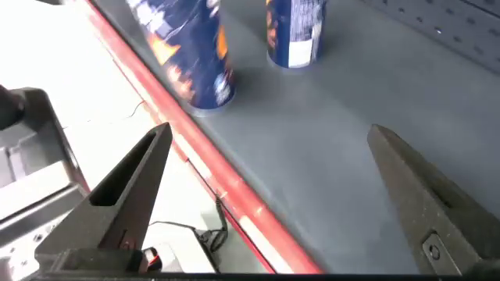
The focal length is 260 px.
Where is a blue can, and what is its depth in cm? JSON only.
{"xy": [295, 16], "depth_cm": 24.7}
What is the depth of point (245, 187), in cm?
25.2
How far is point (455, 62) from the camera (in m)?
0.297
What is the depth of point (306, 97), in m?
0.292
